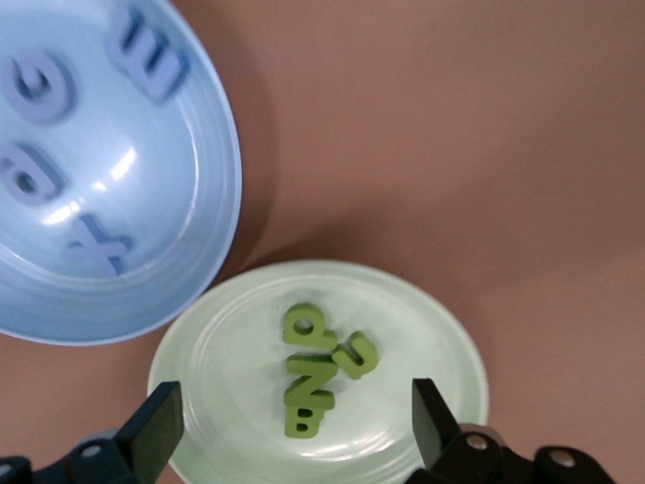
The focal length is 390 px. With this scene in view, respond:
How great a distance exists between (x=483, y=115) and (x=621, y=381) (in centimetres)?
19.6

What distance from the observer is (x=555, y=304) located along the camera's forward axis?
0.23m

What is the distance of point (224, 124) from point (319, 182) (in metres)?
0.06

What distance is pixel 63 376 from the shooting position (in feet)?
0.83

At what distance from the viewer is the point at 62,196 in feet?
0.69

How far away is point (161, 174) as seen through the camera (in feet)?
0.67

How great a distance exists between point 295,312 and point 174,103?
5.00 inches

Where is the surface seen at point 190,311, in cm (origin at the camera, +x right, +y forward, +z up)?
(-7.0, 20.4, -3.5)

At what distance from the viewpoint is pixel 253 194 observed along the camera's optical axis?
213 millimetres

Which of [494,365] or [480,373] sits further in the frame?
[494,365]

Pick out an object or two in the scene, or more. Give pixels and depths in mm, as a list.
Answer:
- pale green plate [423, 334]: 229 mm

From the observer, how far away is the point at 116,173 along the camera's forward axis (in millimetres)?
206

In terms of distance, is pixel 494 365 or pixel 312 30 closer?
pixel 312 30

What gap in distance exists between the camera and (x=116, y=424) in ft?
0.87

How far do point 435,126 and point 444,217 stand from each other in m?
0.05

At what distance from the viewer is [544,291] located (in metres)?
0.23

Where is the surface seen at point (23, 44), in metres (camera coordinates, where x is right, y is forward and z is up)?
(-0.144, 0.185, 0.095)
